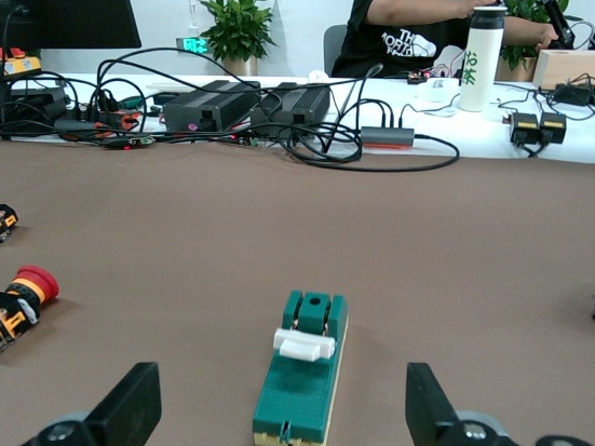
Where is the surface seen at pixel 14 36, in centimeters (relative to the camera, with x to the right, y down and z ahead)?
(-57.9, -38.3, 89.2)

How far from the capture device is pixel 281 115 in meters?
0.769

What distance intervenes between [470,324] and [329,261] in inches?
5.95

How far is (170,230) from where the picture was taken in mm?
505

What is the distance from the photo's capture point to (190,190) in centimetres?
60.2

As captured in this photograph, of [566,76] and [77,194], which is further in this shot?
[566,76]

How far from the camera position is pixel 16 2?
0.855m

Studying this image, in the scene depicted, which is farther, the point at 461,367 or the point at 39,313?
the point at 39,313

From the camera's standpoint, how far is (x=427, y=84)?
1.077 meters

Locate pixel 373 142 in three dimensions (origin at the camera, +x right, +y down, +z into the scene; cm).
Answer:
(13.4, -14.3, 73.7)

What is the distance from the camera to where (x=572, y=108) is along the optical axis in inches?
37.58

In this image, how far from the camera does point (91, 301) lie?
394 mm

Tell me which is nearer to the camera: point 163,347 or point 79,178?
point 163,347

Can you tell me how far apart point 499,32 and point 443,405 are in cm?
96.6

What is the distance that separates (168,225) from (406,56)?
1.414m

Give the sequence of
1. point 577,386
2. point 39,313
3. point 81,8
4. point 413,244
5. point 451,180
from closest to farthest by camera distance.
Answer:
point 577,386 < point 39,313 < point 413,244 < point 451,180 < point 81,8

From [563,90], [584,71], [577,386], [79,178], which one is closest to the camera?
[577,386]

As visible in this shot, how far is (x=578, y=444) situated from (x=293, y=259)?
1.170ft

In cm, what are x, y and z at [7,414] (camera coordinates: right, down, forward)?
(-19.9, 13.1, 29.2)

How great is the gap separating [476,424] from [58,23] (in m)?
1.021

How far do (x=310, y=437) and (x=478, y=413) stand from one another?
0.389 feet

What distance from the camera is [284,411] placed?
248mm

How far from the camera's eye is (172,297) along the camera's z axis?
1.298ft
